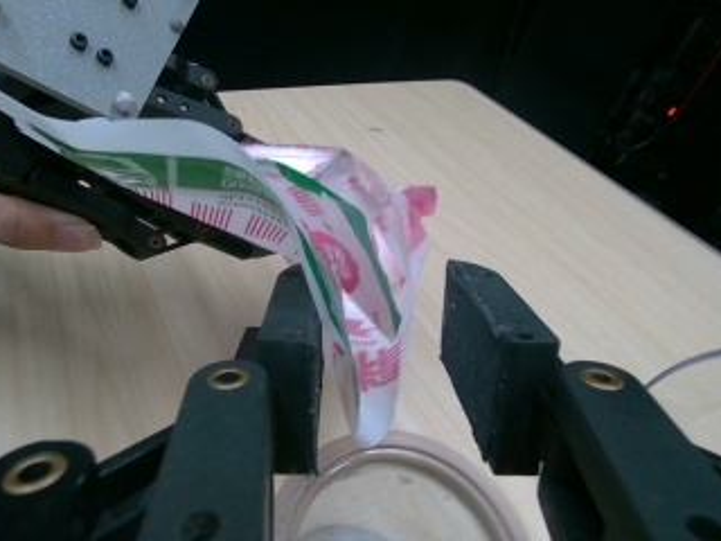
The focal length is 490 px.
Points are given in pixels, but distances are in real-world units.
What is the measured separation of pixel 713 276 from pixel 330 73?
1128mm

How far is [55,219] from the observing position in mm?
181

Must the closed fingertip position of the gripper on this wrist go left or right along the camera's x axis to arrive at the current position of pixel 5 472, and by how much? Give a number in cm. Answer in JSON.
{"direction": "left", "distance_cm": 4.6}

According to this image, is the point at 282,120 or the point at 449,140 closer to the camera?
the point at 282,120

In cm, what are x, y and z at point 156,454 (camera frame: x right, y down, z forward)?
(-2.8, 2.6, 6.7)

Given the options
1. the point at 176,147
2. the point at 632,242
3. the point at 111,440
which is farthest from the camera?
the point at 632,242

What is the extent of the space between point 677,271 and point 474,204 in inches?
7.37

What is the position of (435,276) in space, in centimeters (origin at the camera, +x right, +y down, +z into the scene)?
(5.6, 0.4, 36.8)

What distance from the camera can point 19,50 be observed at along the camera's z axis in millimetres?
117

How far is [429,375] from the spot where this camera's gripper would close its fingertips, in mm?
197

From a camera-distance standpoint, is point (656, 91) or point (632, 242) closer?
point (632, 242)

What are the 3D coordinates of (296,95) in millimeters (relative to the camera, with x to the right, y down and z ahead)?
(-72, -196, 547)

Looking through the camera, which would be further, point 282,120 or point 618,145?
point 618,145

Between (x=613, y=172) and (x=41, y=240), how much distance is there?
2026 millimetres

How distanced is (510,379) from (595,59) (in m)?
1.624

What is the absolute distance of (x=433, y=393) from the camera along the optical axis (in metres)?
0.289

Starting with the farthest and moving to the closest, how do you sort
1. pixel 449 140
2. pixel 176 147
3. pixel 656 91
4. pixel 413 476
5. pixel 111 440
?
pixel 656 91 → pixel 449 140 → pixel 111 440 → pixel 413 476 → pixel 176 147

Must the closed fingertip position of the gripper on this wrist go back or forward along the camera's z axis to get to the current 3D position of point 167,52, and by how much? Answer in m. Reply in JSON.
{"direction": "forward", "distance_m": 0.029}

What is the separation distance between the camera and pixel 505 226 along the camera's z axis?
439 mm

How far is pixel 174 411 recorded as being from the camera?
0.246m

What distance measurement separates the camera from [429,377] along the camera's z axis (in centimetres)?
29.7

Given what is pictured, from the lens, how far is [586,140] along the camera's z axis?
1.543 metres

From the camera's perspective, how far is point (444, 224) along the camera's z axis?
0.421 meters

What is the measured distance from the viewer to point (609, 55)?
1403mm

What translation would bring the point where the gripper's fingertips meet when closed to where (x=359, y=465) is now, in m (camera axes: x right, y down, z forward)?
(-0.005, 0.055, 0.042)

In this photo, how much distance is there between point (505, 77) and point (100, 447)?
1628mm

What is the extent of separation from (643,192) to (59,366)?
2059 mm
